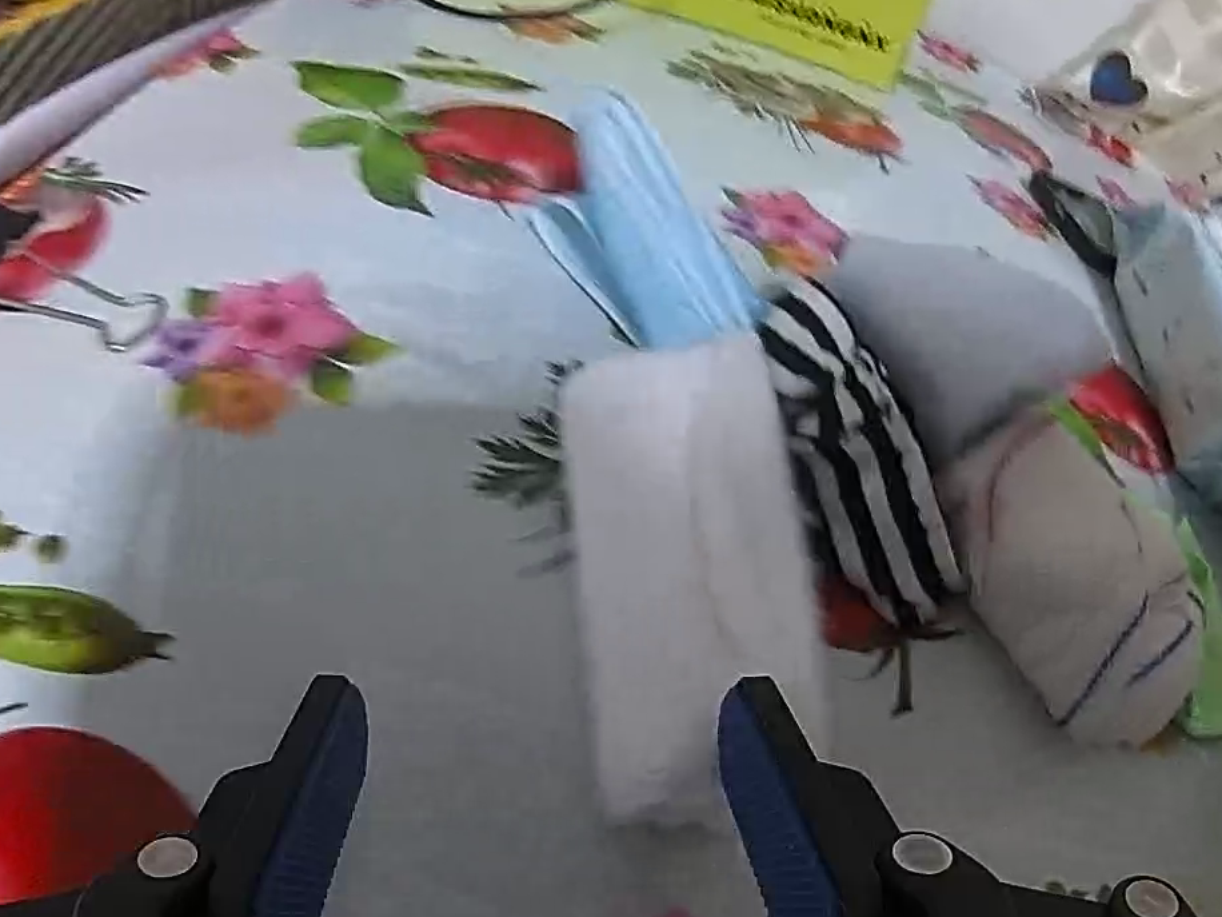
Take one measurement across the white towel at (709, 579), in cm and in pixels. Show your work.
Real size ≈ 4.3 cm
Opposite edges: (578, 594), (808, 568)
Apparent size = √((808 − 578)² + (594 − 568)²) = 231 px
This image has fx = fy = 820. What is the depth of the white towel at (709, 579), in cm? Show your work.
Depth = focal length × real size / apparent size = 820 × 4.3 / 231 = 15.3 cm
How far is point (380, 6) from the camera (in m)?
0.330
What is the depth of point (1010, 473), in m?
0.156
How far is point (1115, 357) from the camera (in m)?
0.277
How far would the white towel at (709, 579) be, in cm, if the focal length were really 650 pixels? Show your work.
Depth = focal length × real size / apparent size = 650 × 4.3 / 231 = 12.1 cm
